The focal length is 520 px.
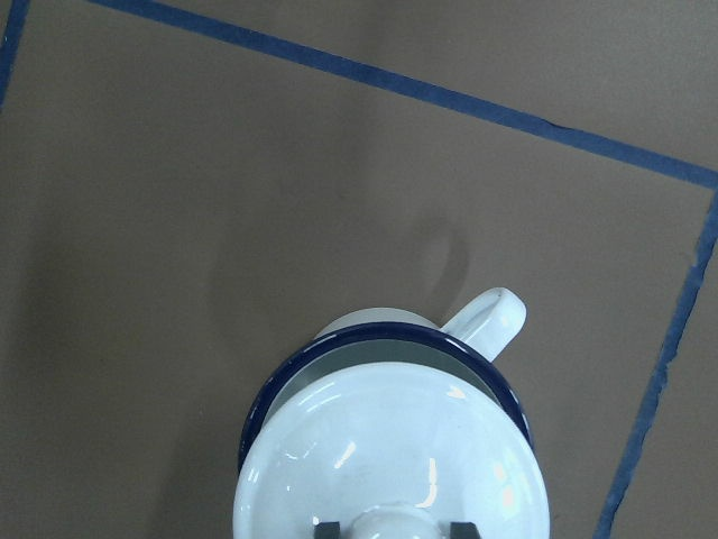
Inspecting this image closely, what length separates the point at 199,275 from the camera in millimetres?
286

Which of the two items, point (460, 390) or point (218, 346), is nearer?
point (460, 390)

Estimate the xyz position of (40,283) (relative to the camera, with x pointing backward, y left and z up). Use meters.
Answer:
(-0.284, 0.174, -0.006)

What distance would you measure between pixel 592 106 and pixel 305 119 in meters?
0.153

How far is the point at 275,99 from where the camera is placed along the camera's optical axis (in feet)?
0.916

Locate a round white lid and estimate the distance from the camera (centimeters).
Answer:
(381, 450), 14.5 centimeters

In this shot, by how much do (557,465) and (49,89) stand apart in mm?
348

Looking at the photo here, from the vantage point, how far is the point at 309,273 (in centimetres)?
28.5

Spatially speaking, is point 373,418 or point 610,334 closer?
point 373,418

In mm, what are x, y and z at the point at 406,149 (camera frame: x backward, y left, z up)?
(-279, -26, 65)

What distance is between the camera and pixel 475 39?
0.901 feet

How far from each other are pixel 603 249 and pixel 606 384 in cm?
7.5

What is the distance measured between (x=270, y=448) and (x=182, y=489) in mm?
175

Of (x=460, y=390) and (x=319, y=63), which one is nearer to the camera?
(x=460, y=390)

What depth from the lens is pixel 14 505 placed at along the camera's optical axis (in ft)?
0.952

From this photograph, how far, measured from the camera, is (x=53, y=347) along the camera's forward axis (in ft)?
0.939

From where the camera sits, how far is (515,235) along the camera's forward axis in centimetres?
28.1

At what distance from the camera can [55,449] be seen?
289 millimetres
